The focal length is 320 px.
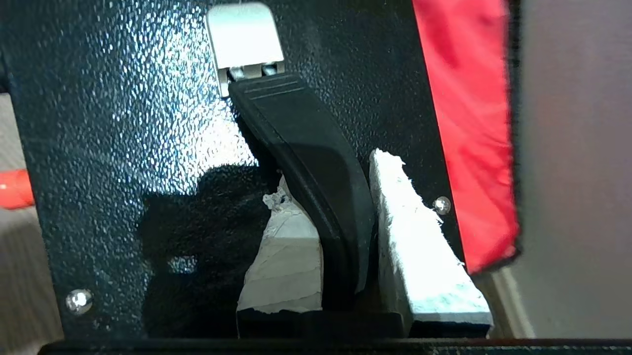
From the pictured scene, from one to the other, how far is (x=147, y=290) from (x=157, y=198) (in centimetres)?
3.3

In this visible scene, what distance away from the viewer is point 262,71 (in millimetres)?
122

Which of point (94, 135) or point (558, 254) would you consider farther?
point (558, 254)

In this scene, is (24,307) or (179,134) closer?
(179,134)

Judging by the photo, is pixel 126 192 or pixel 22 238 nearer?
pixel 126 192

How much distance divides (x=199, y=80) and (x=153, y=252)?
66 millimetres

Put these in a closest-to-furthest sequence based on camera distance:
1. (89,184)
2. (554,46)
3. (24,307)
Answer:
(89,184) → (554,46) → (24,307)

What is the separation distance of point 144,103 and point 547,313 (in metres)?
0.458

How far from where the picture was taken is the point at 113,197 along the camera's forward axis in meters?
0.112

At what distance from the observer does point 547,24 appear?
0.260 m

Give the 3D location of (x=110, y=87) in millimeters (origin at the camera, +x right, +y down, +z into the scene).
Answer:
(-74, -33, 113)

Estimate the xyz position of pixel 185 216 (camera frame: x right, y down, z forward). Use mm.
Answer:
(-49, 14, 118)

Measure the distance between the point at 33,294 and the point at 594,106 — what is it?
58.7cm

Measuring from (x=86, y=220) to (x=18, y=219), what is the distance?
0.370m

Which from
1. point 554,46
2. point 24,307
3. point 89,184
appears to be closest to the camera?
point 89,184

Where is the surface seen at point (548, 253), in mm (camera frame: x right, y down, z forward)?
(247, 80, 339)

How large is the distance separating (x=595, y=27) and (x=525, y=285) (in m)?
0.290

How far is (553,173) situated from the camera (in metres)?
0.302

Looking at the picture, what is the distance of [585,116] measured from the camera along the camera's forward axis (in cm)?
26.0

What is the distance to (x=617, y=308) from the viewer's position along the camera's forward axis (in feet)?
0.964

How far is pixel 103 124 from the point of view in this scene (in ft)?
0.368

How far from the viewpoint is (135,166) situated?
0.115 meters

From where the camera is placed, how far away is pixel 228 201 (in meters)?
0.123
